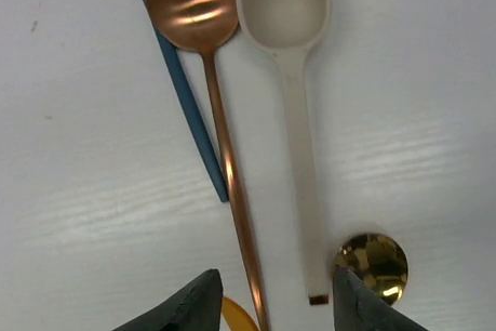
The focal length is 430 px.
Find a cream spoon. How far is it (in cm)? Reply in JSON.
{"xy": [294, 91], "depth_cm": 20.9}
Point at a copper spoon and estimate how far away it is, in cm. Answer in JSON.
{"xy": [213, 78], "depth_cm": 22.5}
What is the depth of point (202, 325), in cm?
11.9
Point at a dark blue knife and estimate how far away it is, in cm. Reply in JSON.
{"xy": [188, 102], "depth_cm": 22.9}
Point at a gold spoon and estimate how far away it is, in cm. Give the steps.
Position in the image: (374, 266)
Edge pixels: (347, 240), (406, 282)
Size in the image = √((406 - 347)² + (282 - 240)²) = 72 px
Real size ≈ 3.7 cm
Distance from the camera = focal length · real size / size in the image = 430 · 3.7 / 72 = 22.1 cm
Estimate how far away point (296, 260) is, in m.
0.236
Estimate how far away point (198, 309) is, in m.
0.113
